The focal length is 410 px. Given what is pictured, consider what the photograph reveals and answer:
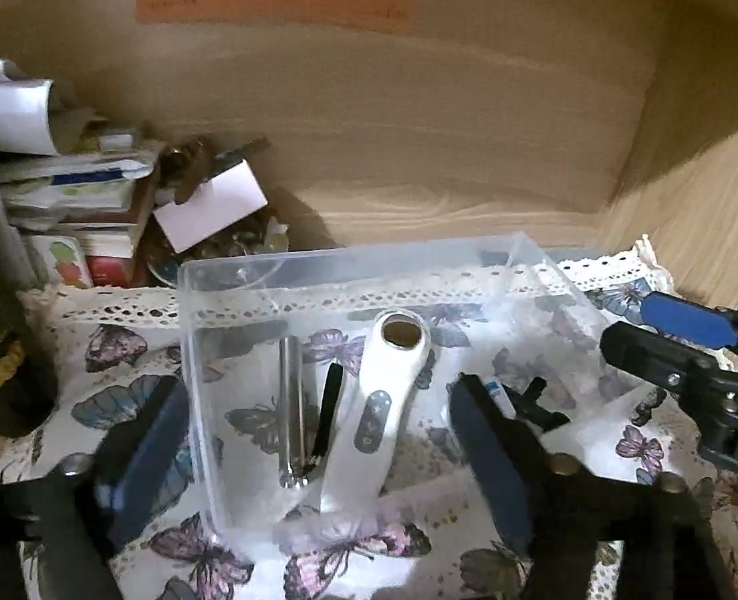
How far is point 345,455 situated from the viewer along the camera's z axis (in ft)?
0.692

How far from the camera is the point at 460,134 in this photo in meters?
0.348

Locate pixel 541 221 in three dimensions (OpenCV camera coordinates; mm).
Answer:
(207, -89, 452)

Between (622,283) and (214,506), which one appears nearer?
(214,506)

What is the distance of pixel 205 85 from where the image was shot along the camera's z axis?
0.257 m

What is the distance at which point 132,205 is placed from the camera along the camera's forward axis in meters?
0.207

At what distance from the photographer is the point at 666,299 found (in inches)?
7.05

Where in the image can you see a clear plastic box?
(543, 264)

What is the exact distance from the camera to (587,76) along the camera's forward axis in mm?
334

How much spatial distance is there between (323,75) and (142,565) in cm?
34.4

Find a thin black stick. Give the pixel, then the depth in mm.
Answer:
[331, 411], 242 mm

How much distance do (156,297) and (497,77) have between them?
1.083 ft

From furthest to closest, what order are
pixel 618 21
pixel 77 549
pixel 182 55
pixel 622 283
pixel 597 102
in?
pixel 622 283 → pixel 597 102 → pixel 618 21 → pixel 182 55 → pixel 77 549

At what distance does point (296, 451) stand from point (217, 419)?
0.055m

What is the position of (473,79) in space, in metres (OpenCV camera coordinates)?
(0.096, -0.188, 0.314)

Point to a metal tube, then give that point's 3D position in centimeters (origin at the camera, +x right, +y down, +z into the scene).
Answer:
[292, 411], at (-4.3, 6.5, 23.1)

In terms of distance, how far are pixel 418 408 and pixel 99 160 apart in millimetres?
249

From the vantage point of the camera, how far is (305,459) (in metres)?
0.213

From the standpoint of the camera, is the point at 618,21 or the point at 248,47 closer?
the point at 248,47

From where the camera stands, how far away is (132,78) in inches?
9.15
